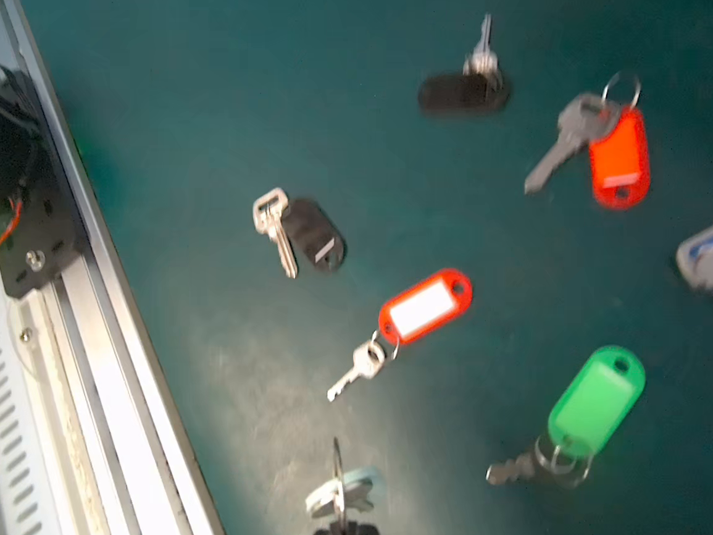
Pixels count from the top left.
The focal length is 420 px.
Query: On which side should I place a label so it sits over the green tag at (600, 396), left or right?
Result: Right.
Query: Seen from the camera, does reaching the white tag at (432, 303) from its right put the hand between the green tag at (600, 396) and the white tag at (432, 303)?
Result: Yes.
